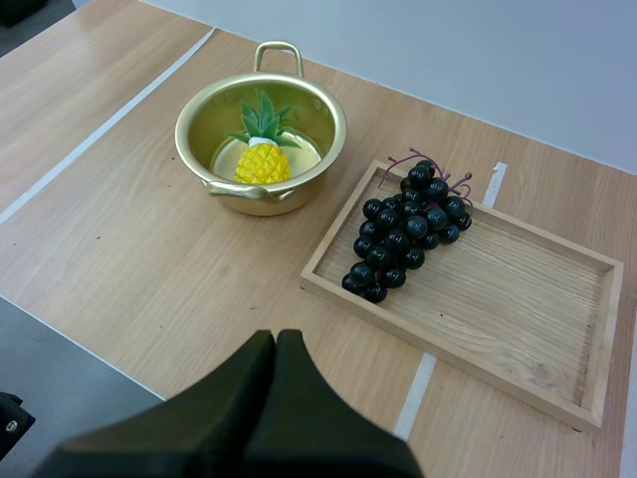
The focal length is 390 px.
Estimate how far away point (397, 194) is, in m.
0.395
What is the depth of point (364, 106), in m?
0.500
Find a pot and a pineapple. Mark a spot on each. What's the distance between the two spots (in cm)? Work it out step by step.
Pot: pixel (183, 133), depth: about 37.3 cm
Pineapple: pixel (263, 160), depth: about 37.2 cm
Gap in the image plane: about 8.2 cm
Depth gap = 37.3 - 37.2 = 0.1 cm
Distance = sqrt(gap in the image plane^2 + depth gap^2) = sqrt(8.2^2 + 0.1^2) = 8.2 cm
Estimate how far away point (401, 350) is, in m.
0.341
